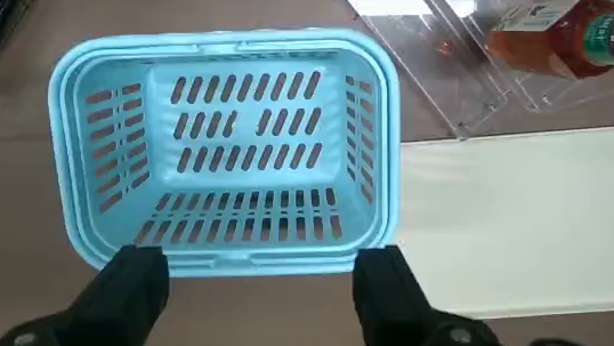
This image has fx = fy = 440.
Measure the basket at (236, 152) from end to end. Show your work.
Actual size ≈ 31.8 cm
Opposite edges: (56, 158), (399, 148)
Apparent size = √((399 - 56)² + (158 - 148)²) = 343 px
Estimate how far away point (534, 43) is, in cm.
39.2
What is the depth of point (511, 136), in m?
0.58
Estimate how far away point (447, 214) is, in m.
0.60
